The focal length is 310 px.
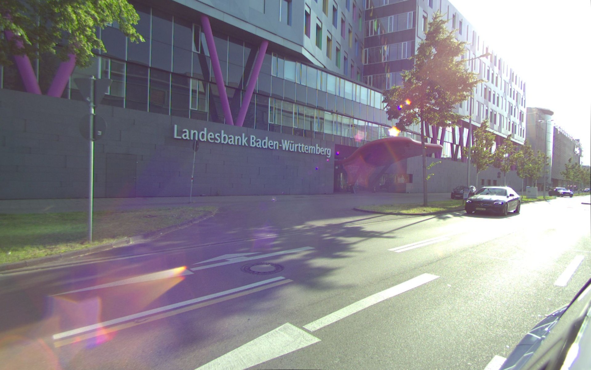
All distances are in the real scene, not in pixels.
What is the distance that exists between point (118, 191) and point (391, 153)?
26.3 meters

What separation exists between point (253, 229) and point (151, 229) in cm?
278

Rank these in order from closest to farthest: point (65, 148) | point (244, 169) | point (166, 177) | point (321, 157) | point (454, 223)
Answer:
point (454, 223), point (65, 148), point (166, 177), point (244, 169), point (321, 157)

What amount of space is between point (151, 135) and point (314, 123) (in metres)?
15.3

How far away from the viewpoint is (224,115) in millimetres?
21835

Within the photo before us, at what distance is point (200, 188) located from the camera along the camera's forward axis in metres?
20.4

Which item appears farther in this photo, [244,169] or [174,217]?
[244,169]

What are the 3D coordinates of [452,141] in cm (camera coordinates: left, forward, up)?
(-2651, 5042, 632)

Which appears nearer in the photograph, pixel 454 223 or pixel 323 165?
pixel 454 223

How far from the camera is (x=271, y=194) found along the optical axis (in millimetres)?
24076

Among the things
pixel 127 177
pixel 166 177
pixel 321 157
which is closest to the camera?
pixel 127 177

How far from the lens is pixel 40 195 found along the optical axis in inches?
586

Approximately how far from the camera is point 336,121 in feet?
102

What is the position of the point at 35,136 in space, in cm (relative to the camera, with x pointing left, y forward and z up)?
(1232, 1469, 208)

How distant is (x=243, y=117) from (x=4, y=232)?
16.3m

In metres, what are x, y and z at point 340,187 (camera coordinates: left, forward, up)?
(-5.52, 34.55, -0.72)

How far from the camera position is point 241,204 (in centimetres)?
1654

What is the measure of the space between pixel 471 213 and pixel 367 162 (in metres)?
18.8

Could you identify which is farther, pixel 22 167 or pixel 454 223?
pixel 22 167

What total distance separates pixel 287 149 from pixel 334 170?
36.3 feet

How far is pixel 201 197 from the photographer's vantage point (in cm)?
1921

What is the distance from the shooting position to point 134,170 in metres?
17.7

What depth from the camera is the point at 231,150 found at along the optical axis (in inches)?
859
